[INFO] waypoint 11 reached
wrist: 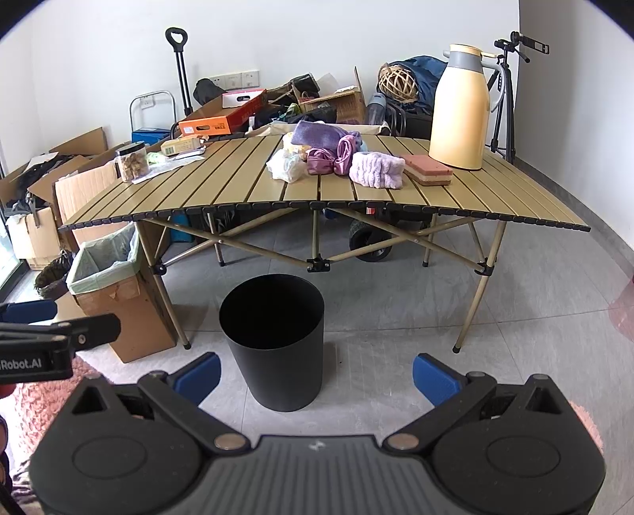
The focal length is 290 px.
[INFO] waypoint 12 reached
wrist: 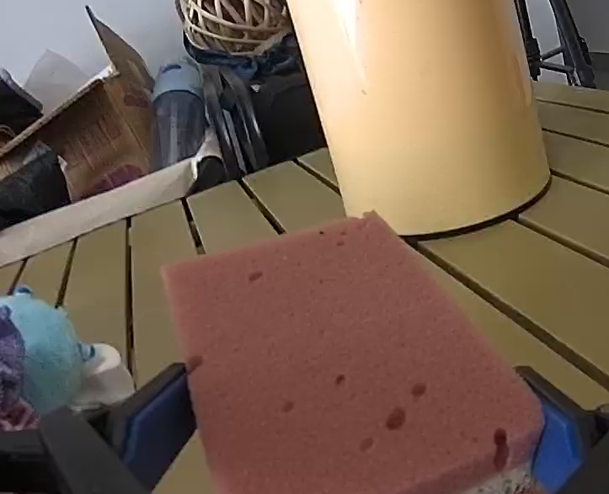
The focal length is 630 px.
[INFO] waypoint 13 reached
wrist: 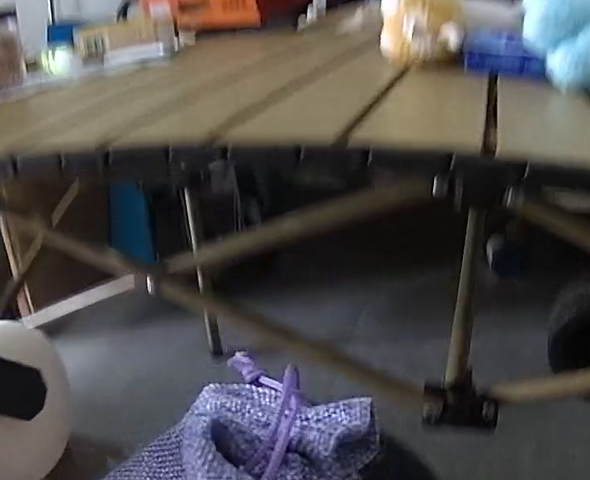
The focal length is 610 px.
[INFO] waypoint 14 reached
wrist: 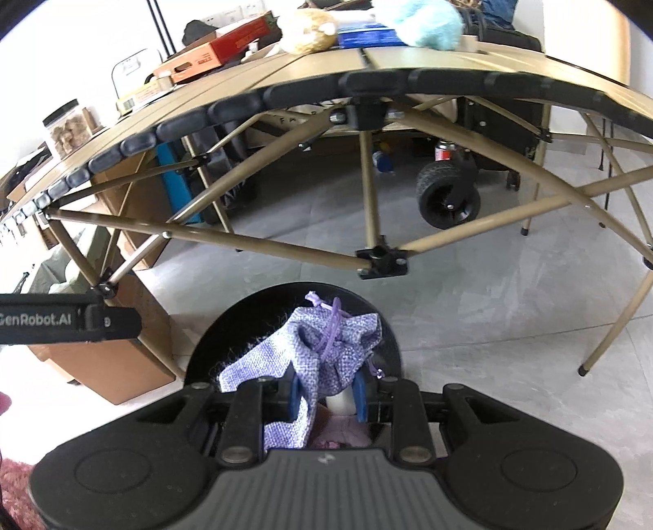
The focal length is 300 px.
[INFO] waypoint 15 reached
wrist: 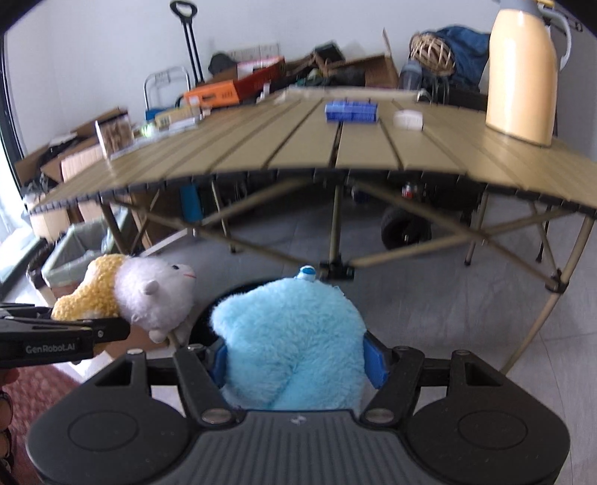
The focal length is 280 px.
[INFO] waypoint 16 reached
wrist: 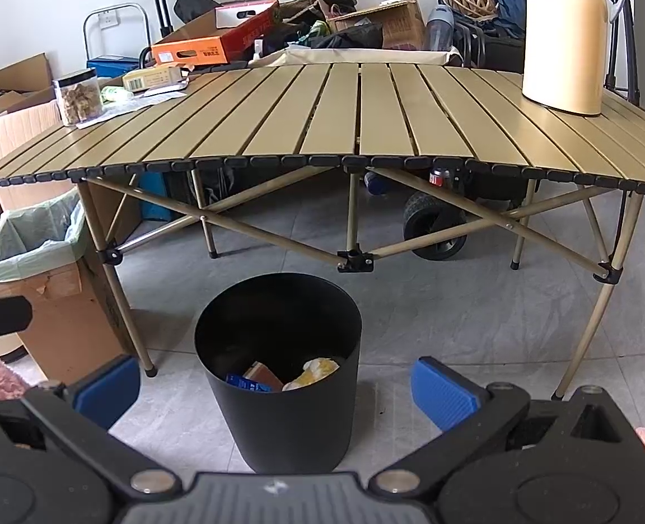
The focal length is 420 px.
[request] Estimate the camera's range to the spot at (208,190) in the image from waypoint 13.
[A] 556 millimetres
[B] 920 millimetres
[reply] B
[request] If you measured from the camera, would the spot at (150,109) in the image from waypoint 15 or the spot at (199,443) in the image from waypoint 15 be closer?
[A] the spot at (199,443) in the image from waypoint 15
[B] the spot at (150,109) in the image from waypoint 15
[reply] A
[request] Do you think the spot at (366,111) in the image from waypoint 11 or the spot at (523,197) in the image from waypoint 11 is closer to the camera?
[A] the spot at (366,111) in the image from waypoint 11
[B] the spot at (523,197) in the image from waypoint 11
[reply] B
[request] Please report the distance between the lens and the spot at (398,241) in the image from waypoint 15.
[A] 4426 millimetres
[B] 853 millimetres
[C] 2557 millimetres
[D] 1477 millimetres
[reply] B
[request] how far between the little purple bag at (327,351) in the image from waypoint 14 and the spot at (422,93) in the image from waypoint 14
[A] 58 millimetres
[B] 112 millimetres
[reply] B
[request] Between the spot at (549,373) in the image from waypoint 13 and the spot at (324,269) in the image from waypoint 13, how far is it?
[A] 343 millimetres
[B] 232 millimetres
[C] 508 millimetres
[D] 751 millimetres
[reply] C
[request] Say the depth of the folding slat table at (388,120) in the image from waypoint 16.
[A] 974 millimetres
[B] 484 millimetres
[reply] B
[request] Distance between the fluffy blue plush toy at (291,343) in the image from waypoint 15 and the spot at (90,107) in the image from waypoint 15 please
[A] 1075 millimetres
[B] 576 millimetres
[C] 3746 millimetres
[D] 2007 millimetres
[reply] D
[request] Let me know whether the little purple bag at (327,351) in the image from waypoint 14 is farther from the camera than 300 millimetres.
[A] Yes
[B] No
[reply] B
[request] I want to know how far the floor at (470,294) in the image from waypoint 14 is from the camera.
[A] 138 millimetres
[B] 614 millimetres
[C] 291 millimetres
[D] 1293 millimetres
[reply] B
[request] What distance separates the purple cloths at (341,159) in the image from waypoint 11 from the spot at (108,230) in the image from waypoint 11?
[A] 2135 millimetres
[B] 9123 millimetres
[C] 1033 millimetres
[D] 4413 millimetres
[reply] C
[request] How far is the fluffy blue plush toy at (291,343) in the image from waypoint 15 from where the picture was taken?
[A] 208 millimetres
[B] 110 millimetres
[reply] B
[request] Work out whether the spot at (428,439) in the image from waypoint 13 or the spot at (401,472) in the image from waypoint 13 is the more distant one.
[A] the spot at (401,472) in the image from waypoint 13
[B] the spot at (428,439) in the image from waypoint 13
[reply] B
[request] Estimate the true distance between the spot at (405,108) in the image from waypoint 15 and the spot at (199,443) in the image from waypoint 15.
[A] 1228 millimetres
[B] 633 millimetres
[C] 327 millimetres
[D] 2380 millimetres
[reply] B
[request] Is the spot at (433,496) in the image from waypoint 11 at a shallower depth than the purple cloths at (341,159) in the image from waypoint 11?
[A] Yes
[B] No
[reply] A
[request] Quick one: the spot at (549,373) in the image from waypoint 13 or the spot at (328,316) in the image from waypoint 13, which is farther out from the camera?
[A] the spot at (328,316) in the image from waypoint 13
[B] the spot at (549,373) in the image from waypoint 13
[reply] A
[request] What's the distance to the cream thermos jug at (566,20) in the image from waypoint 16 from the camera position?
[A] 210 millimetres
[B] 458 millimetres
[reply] B
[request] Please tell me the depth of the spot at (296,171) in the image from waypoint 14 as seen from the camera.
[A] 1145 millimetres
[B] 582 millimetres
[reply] A
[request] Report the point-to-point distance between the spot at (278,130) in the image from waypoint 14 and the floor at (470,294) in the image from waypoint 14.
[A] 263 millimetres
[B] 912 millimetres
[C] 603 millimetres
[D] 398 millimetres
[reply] C
